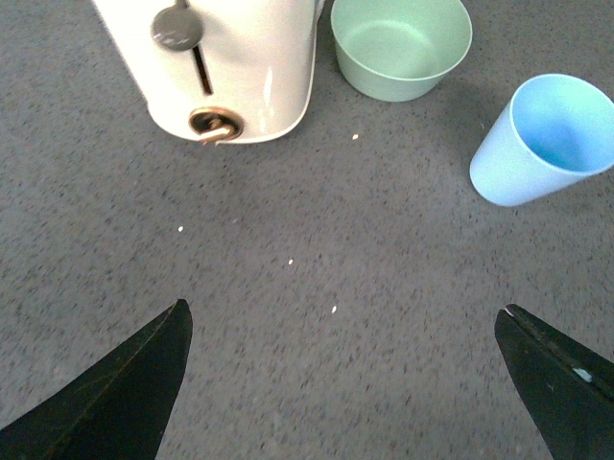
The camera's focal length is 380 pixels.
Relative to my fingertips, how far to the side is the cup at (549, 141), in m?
Right 0.185 m.
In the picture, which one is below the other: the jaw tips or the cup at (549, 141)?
The jaw tips.
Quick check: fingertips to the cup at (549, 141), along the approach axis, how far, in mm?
222 mm.
